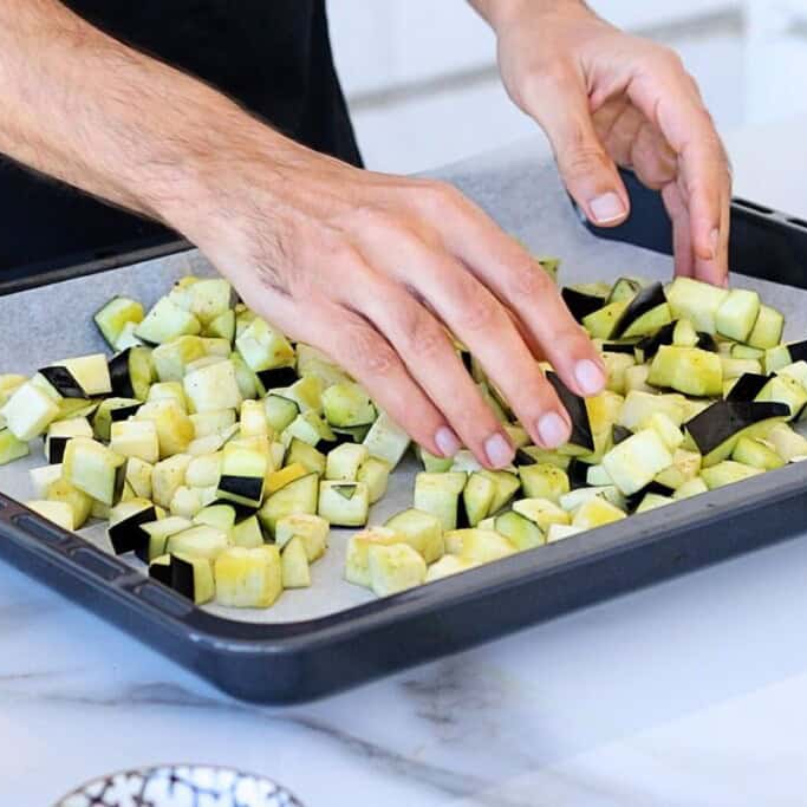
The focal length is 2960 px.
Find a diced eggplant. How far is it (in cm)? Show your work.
Location: (729, 425)
Edges: (692, 442), (786, 404)
Apparent span = √((786 - 692)² + (442 - 404)²) = 101 px
Physical span ≈ 3.7 cm
Depth = focal length × physical span / apparent span = 2960 × 3.7 / 101 = 108.4 cm
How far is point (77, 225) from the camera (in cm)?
129.7
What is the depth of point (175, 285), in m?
1.217
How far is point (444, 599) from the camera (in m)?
0.923
